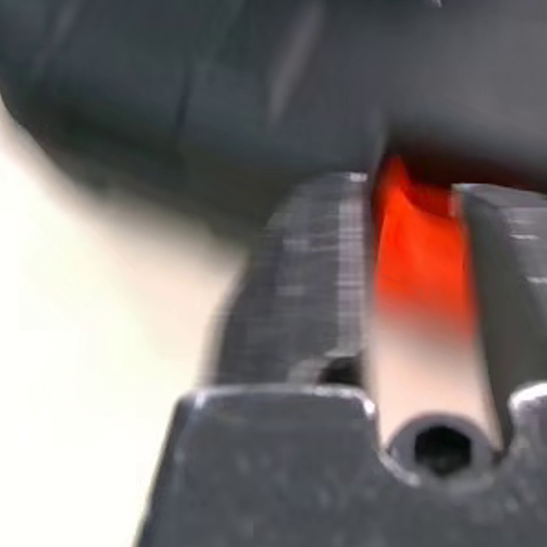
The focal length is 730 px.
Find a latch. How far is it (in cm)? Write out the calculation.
Position in the image: (417, 248)
Endpoints: (424, 182), (424, 323)
Apparent size = 323 − 182 = 141 px
Physical size ≈ 2.7 cm
Depth = focal length × physical size ÷ apparent size = 730 × 2.7 ÷ 141 = 14.0 cm
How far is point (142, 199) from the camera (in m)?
0.160
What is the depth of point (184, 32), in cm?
14.8
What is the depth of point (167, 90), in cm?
14.1
